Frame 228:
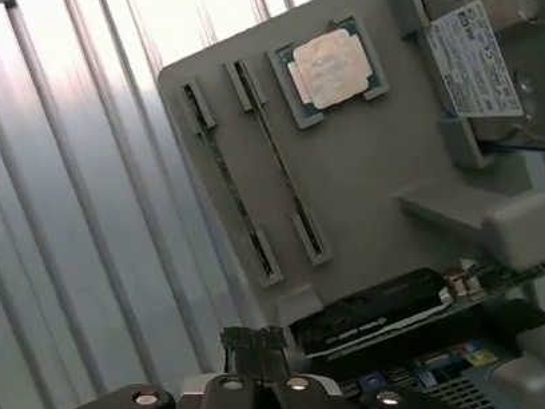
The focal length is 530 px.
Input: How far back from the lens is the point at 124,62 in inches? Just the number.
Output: 13.8
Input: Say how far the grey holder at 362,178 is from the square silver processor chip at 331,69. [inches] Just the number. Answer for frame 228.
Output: 3.0
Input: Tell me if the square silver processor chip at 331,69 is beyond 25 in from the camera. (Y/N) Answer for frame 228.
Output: N
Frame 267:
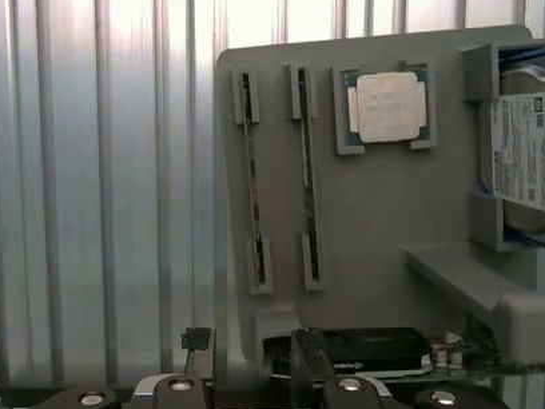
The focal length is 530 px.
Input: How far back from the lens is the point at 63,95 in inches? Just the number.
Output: 13.6
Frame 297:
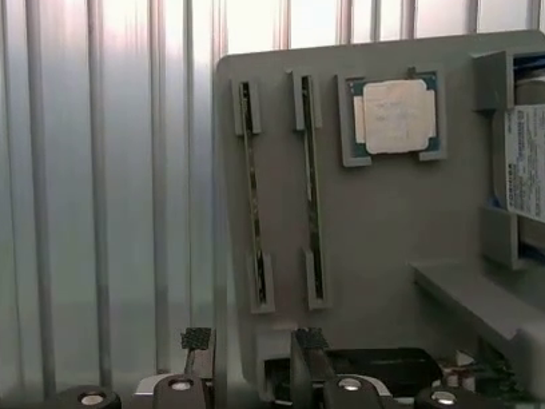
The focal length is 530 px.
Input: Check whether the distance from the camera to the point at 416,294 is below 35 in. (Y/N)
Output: Y
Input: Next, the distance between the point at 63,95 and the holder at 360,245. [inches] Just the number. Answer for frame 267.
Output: 8.9
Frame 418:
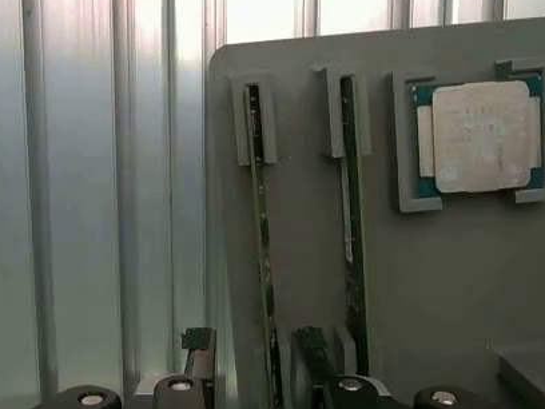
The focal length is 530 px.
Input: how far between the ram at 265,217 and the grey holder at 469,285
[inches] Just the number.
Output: 3.7
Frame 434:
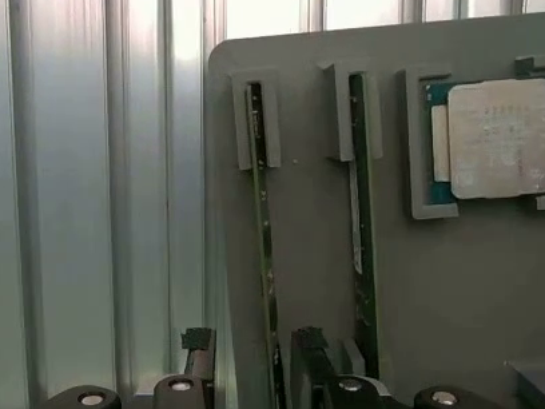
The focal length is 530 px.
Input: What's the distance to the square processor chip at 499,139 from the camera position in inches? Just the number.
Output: 7.9
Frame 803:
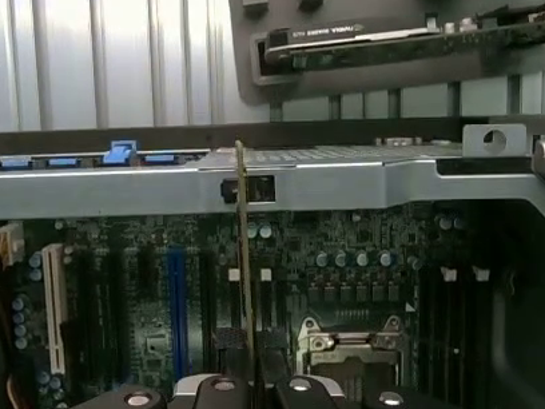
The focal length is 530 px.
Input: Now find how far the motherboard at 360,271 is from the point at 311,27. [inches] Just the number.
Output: 6.5
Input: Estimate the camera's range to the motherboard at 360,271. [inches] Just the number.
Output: 14.0
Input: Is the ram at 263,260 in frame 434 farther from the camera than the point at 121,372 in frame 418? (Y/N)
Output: N
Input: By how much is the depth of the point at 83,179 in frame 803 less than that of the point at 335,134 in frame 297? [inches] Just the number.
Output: 5.6
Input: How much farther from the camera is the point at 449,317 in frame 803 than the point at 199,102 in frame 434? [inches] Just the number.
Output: 5.9
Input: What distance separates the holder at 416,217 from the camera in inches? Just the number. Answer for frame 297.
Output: 13.6
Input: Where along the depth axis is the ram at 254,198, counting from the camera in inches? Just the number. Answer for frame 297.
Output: 13.0
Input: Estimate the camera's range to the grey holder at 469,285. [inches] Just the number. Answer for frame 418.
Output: 9.4
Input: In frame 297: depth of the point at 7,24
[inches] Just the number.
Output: 12.6
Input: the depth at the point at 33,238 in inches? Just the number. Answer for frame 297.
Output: 13.4
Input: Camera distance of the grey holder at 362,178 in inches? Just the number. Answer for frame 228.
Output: 14.4
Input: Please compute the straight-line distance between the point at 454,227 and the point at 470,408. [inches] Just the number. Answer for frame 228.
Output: 4.2
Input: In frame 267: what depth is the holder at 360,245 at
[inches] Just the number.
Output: 14.3
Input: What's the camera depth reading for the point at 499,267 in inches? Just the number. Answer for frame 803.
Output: 13.9
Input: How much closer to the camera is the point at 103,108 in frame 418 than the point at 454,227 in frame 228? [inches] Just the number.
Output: 2.5
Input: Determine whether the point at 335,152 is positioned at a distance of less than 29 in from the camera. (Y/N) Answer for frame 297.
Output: Y
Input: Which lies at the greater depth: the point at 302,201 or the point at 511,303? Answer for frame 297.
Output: point at 302,201
